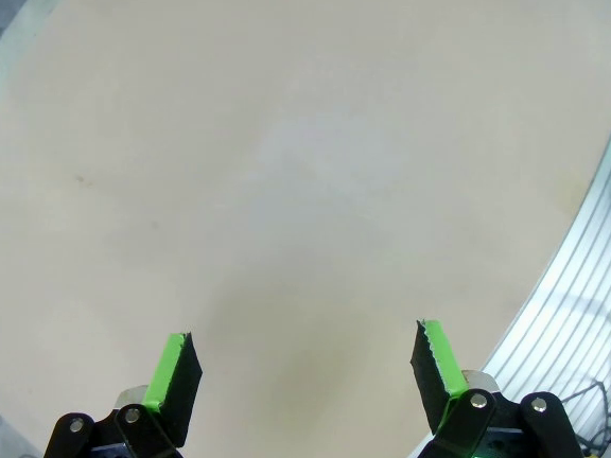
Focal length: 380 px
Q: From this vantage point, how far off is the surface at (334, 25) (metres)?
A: 0.337 m
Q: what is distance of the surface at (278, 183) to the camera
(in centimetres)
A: 33.8 cm
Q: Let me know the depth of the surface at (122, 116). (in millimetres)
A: 330 mm
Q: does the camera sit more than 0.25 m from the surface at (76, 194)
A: yes
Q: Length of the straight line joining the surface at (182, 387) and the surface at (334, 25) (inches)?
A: 13.4 in
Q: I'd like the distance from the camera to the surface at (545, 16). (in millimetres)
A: 346 mm
